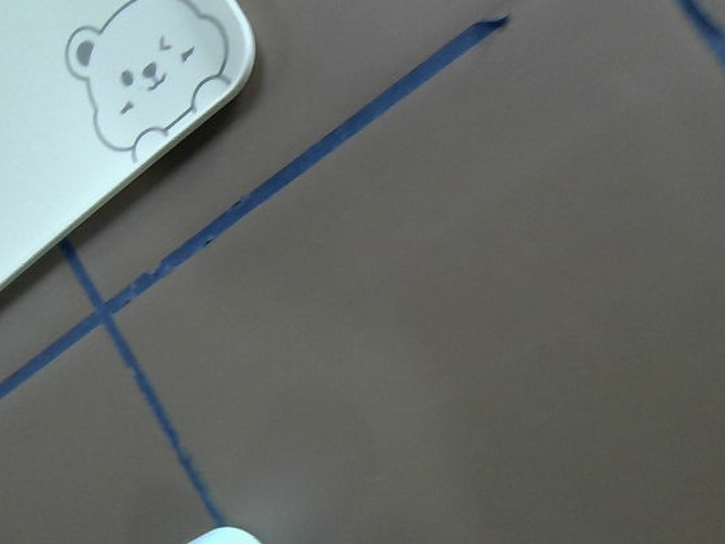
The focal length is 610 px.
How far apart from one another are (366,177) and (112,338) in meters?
0.21

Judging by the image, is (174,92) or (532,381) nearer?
(532,381)

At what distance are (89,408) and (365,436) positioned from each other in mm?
203

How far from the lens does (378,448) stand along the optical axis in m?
0.36

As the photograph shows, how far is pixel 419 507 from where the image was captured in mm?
359

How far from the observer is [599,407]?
32.1cm

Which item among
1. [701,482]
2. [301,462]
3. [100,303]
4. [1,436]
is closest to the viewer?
[701,482]

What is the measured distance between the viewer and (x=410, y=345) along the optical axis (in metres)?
0.35

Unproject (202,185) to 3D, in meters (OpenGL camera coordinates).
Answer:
(-0.100, 0.054, -0.392)

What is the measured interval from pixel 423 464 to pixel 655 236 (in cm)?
18.0

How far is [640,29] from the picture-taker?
302 mm

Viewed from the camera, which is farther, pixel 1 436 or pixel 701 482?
pixel 1 436

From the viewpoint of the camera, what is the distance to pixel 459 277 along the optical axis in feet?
1.12

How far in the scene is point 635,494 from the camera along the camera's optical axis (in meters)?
0.32

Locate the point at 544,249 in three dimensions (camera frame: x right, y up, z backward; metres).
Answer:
(0.097, 0.012, -0.325)

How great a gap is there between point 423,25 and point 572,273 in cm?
15.8

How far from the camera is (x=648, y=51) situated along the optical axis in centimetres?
30.1

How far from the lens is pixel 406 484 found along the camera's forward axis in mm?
361

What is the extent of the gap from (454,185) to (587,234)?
0.248 feet

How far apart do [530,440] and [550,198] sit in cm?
13.3

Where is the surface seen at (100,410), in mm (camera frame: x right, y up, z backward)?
(-181, -96, -433)

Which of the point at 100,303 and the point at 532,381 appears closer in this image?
the point at 532,381

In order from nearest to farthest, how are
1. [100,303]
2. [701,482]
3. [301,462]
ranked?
1. [701,482]
2. [301,462]
3. [100,303]
